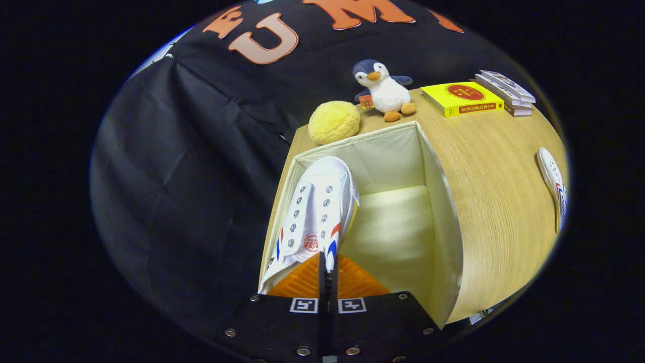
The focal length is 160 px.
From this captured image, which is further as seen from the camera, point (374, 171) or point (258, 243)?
point (258, 243)

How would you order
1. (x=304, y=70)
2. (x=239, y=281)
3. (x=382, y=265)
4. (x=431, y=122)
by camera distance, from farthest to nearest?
(x=239, y=281), (x=304, y=70), (x=431, y=122), (x=382, y=265)

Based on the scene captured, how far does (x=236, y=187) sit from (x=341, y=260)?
0.82 m

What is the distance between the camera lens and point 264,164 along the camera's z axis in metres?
0.91

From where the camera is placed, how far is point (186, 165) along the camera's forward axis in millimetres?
540

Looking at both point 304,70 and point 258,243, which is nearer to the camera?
point 304,70

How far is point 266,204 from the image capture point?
3.073 ft

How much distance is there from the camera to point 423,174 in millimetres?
245

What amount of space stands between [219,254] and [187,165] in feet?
1.62

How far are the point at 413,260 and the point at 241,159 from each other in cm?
91.6

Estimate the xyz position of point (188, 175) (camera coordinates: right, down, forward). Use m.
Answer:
(-0.628, -0.067, 0.545)

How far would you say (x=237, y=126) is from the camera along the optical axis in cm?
73.8

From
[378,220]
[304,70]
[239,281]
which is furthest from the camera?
[239,281]

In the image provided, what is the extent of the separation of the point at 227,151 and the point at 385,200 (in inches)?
33.20

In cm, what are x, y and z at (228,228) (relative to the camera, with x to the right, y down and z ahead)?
(-47.8, 22.0, 67.2)

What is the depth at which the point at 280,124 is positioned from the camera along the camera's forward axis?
0.85 metres

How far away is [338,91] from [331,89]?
0.03 m

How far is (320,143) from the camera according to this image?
459 millimetres

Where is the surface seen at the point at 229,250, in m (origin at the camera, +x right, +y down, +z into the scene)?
(-0.472, 0.340, 0.635)

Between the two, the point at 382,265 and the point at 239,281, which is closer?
the point at 382,265

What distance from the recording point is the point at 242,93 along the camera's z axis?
2.176ft

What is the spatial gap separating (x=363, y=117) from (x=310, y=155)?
37.9 cm

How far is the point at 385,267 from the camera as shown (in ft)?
0.73
